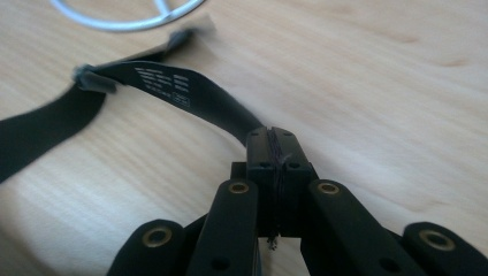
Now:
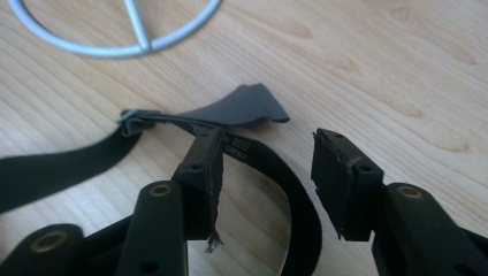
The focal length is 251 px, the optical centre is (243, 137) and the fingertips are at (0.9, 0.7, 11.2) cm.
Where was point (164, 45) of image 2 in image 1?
[182, 12]
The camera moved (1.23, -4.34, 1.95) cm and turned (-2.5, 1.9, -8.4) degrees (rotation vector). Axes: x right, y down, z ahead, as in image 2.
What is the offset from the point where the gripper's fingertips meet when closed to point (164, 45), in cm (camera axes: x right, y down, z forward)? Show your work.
Same point in image 1: (182, 12)
Lens distortion: small
Without the rotation = (182, 12) rotated by (2.5, -1.9, 8.4) degrees = (192, -11)
Disparity in y = -11 − 45 = -56 px
Pixels from centre = -11 − 137 = -148 px
Depth = (focal length × move down − pixels from centre × move ahead) / disparity = (251 × (-4.34) − (-148) × 1.95) / (-56) = (-1089.34 − (-288.6)) / (-56) = -800.74 / (-56) = 14.3 cm
Right of the camera = (x − centre x) × depth / focal length = (164 − 243) × 14.3 / 251 = -4.5 cm
Down from the camera = (y − centre y) × depth / focal length = (45 − 137) × 14.3 / 251 = -5.2 cm
From the fingertips = (right, down, depth) − fingertips = (-4.5, -5.2, 14.3) − (0.9, 0.7, 11.2) = (-5.4, -5.9, 3.1) cm
Is that point where the fingertips would close? no
